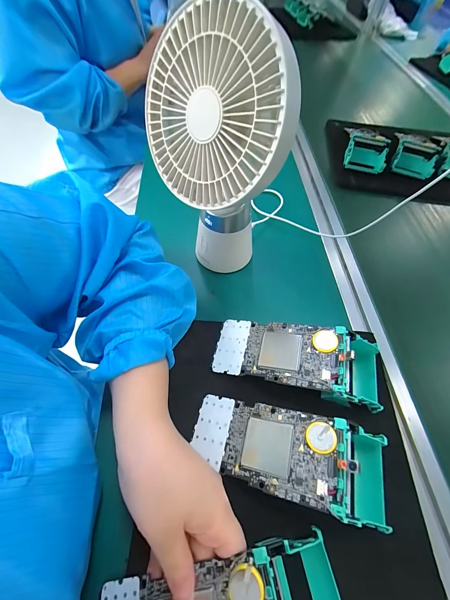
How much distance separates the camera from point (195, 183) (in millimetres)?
246

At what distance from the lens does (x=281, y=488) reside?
21.5 centimetres

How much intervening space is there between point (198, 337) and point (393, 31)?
1.289 metres

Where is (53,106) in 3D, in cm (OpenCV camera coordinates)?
(-36.3, -40.9, 56.2)

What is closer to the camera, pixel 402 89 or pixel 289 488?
pixel 289 488

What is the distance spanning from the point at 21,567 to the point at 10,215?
9.06 inches

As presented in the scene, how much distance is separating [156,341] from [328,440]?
0.550 feet

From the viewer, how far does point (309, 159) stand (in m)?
0.370

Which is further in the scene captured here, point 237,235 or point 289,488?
point 237,235

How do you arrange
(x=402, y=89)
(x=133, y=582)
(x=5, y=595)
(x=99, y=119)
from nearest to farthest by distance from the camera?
(x=5, y=595)
(x=133, y=582)
(x=99, y=119)
(x=402, y=89)

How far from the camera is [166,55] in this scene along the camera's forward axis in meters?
0.216

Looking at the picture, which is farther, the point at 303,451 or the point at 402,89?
the point at 402,89

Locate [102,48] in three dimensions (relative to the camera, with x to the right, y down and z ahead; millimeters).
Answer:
(-256, -523, 553)

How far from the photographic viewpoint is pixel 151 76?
23.2cm

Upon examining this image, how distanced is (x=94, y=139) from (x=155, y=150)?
561mm

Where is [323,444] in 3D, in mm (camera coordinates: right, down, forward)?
(83, 121, 223)

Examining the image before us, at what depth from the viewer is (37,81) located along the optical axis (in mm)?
525

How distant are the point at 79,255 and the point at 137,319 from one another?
2.97 inches

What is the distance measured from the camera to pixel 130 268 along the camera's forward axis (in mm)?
266

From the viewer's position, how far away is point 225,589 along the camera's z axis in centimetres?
18.4

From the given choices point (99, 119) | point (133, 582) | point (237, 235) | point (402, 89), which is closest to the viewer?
point (133, 582)

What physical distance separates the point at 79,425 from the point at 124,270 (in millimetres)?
141

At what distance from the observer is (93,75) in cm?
54.4
